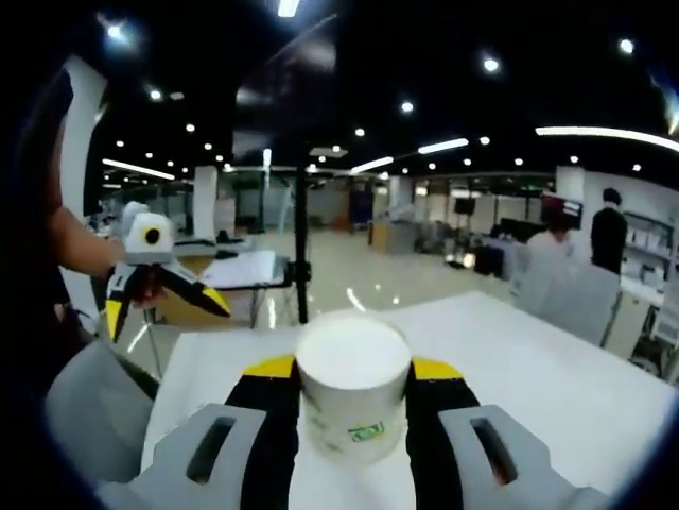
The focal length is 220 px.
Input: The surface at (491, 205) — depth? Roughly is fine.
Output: I'd say 4.7m.
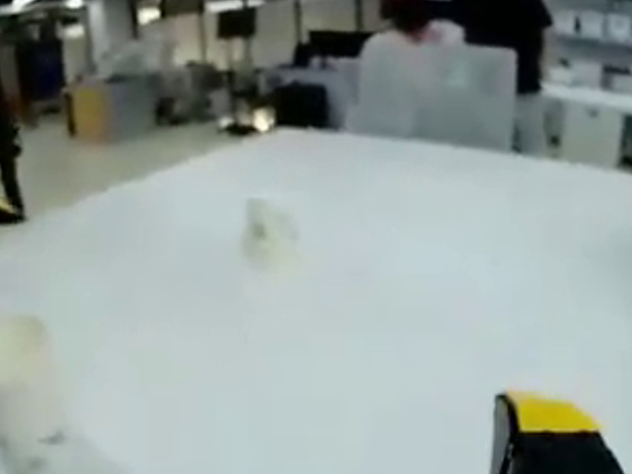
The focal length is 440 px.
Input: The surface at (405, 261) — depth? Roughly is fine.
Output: I'd say 0.5m.
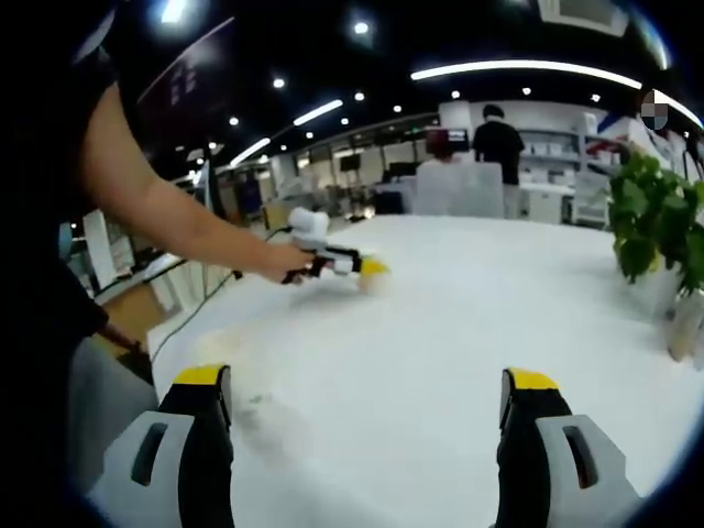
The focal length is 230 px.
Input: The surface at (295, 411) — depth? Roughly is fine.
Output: I'd say 0.2m.
